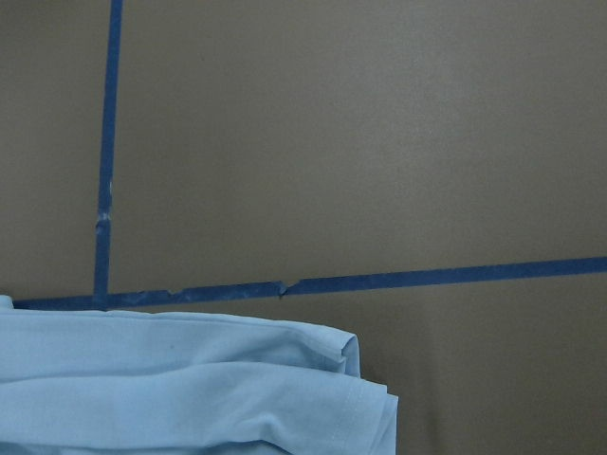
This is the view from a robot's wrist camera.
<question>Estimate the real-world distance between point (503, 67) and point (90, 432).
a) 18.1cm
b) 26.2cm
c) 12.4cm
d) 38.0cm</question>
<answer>d)</answer>
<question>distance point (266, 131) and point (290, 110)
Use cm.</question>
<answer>2.4cm.</answer>
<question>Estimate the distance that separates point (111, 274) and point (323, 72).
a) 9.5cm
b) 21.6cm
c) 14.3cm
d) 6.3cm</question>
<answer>b)</answer>
